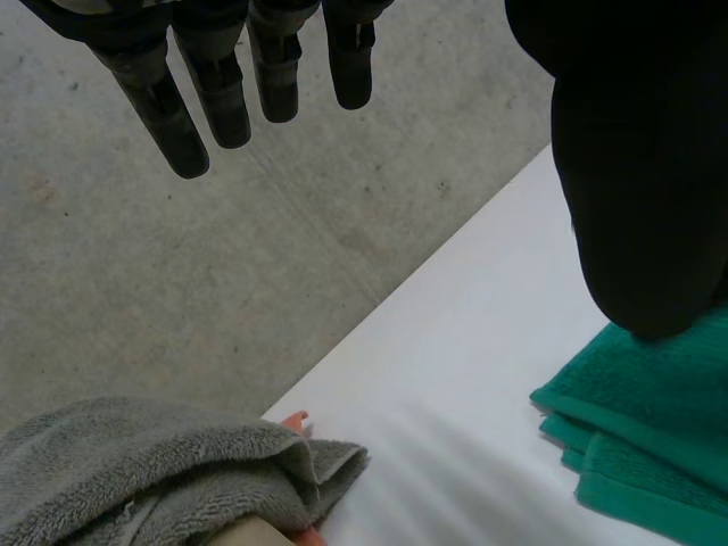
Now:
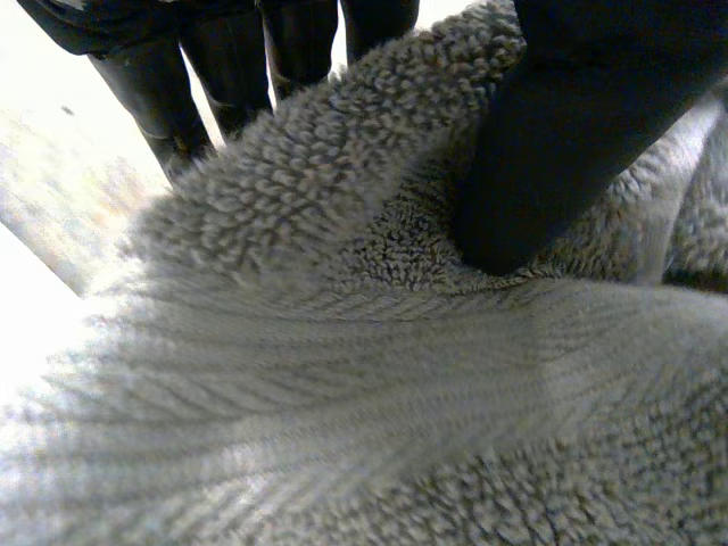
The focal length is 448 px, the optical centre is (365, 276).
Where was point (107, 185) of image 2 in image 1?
out of view
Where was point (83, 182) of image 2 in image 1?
out of view
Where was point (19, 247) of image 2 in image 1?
out of view
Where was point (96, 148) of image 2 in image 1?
out of view
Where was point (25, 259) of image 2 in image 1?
out of view
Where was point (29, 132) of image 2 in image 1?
out of view
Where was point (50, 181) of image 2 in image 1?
out of view
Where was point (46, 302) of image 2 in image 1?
out of view
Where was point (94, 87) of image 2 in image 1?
out of view
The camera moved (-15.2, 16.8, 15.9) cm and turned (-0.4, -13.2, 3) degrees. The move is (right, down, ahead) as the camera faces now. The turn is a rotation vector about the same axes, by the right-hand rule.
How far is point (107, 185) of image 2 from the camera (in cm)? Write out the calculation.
In image 1: out of view, so can't triangulate
Depth ≈ 45.2 cm
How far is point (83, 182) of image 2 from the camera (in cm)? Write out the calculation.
In image 1: out of view, so can't triangulate
Depth ≈ 44.8 cm
